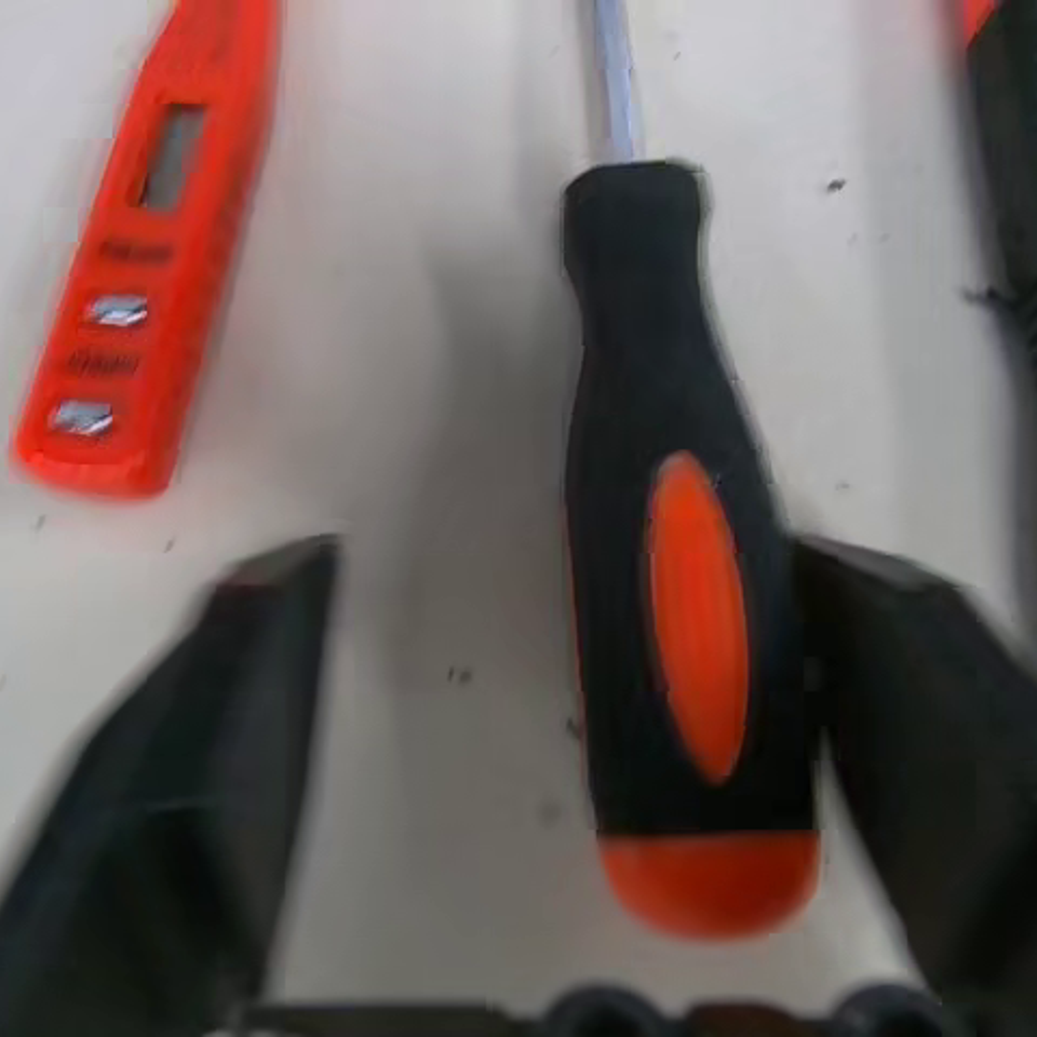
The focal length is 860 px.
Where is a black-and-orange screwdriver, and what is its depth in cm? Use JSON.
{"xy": [685, 586], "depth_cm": 8.6}
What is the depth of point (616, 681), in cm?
8.7
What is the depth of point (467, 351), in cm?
11.5
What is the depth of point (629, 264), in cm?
9.9
